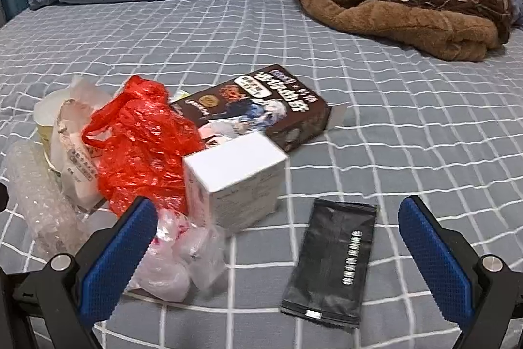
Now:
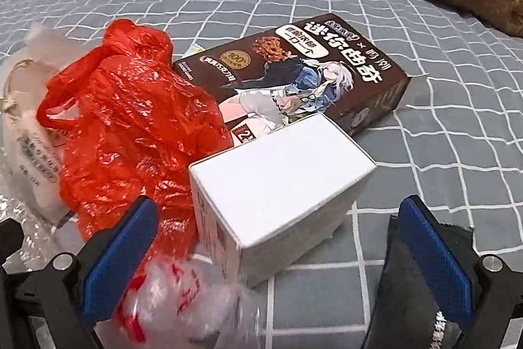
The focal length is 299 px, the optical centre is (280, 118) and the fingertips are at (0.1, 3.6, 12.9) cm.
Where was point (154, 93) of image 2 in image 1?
[161, 122]
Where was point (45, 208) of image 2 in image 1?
[82, 199]
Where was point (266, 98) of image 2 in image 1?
[227, 124]
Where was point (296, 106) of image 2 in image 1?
[245, 128]
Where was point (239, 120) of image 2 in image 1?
[210, 138]
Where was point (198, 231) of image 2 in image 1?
[187, 204]
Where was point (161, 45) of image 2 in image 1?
[162, 93]
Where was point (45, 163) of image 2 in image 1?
[85, 167]
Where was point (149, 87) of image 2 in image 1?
[158, 119]
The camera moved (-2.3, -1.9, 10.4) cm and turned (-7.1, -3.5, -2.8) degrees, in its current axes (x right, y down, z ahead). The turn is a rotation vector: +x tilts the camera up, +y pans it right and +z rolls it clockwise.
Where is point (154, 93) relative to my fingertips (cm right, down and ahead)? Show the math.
In image 1: (161, 122)
Lens distortion: too large to triangulate
Depth ≈ 13.5 cm
Right of the camera ≈ -6.1 cm
Down from the camera ≈ -1.2 cm
From the fingertips = (right, down, depth) - fingertips = (-6.1, -1.2, 13.5) - (0.1, 3.6, 12.9) = (-6.2, -4.8, 0.6) cm
Would closing now pinch that exact spot? no
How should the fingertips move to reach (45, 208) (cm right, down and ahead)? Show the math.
In image 1: (82, 199)
Lens distortion: too large to triangulate
Depth ≈ 13.6 cm
Right of the camera ≈ -14.6 cm
Down from the camera ≈ 5.6 cm
From the fingertips = (right, down, depth) - fingertips = (-14.6, 5.6, 13.6) - (0.1, 3.6, 12.9) = (-14.7, 2.0, 0.7) cm
Would closing now pinch that exact spot? no
